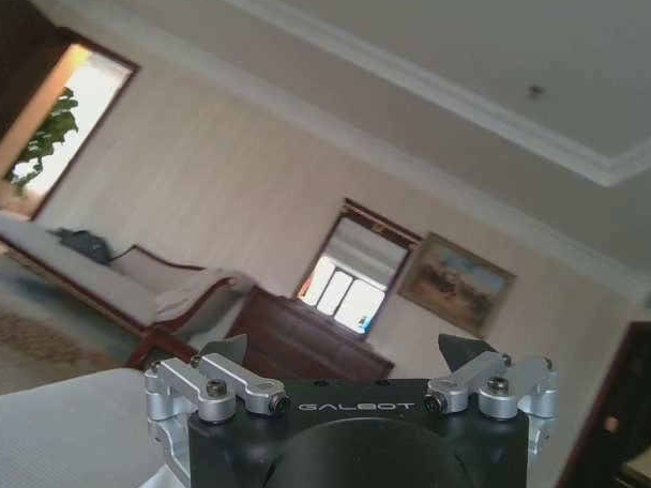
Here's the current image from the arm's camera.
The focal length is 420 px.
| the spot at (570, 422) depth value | 331 cm. |
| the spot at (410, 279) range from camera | 354 cm. |
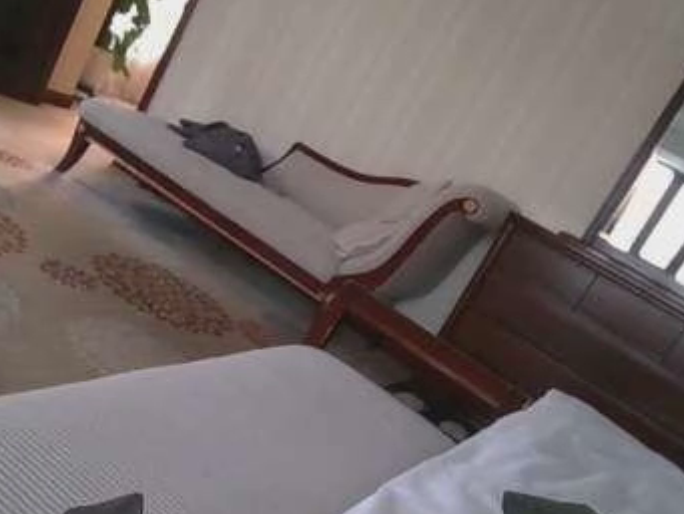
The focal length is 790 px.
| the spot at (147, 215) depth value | 372 cm. |
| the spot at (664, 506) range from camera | 123 cm. |
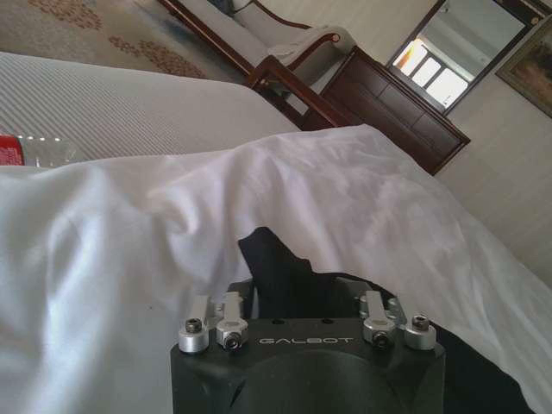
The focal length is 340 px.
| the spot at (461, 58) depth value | 282 cm. |
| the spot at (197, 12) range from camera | 275 cm. |
